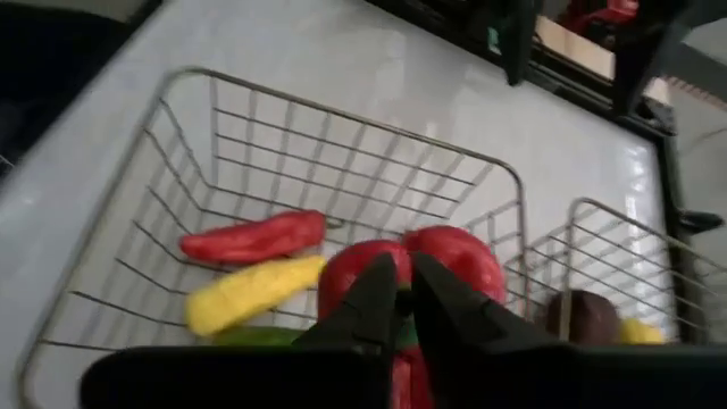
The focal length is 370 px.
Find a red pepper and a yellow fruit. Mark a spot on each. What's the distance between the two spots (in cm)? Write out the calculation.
Red pepper: at (253, 242), depth ≈ 31.6 cm
Yellow fruit: at (251, 290), depth ≈ 29.8 cm
Offset across the image ≈ 3.7 cm
Depth offset = 31.6 - 29.8 = 1.8 cm
Total distance = √(offset across the image² + depth offset²) = √(3.7² + 1.8²) = 4.1 cm
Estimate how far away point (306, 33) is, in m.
0.493
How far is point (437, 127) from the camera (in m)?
0.498
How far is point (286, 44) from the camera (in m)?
0.475
